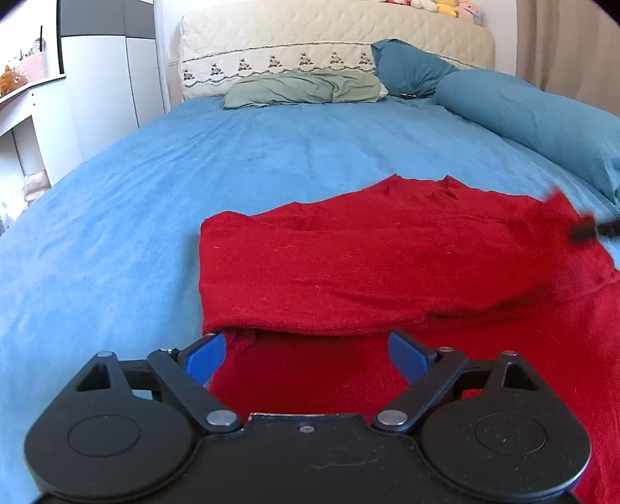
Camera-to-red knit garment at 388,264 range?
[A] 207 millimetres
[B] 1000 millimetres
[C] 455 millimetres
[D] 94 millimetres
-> A
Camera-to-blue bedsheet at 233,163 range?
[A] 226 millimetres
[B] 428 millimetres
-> B
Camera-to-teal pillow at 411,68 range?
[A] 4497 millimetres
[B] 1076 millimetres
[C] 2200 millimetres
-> B
